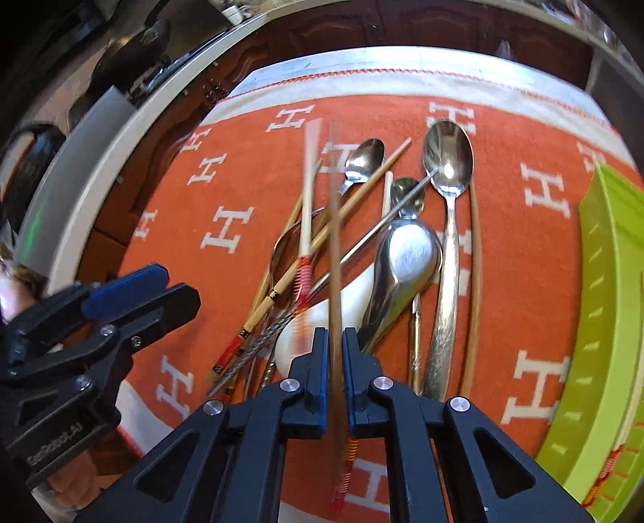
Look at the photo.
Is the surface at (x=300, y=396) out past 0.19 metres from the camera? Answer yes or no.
No.

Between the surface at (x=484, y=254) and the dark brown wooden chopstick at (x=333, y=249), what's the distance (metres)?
0.097 metres.

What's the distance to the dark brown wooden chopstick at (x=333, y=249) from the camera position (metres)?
0.143 metres.

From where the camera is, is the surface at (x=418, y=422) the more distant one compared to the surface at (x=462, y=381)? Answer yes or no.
No.

